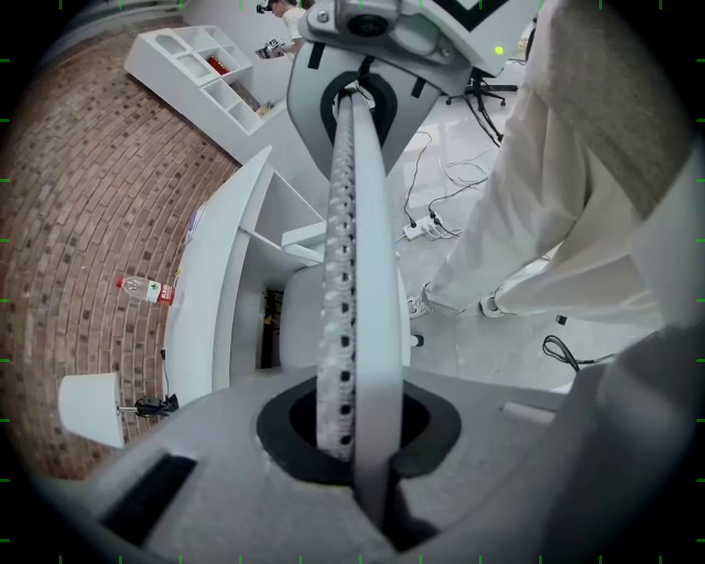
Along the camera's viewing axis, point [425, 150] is 43 inches out.
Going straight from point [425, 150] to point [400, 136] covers 58 inches.
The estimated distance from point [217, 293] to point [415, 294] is 32 inches.
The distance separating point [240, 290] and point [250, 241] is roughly 17 inches.
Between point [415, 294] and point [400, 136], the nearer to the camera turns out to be point [400, 136].
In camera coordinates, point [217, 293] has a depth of 12 inches.
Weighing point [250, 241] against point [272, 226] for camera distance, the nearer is point [250, 241].
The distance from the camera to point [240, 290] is 31 inches.
